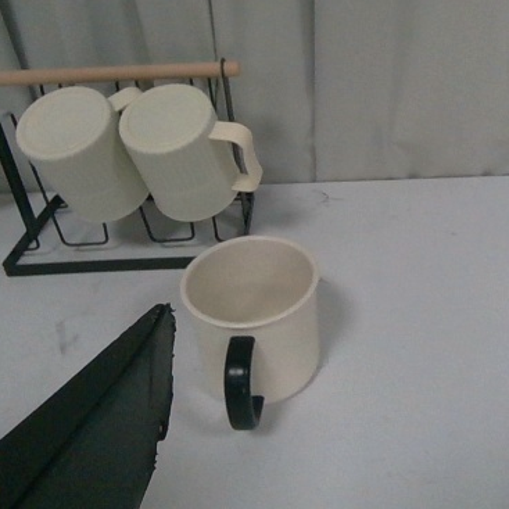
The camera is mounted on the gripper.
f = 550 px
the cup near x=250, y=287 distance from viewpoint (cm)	43.7
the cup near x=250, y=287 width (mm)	82
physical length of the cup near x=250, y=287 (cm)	11.7
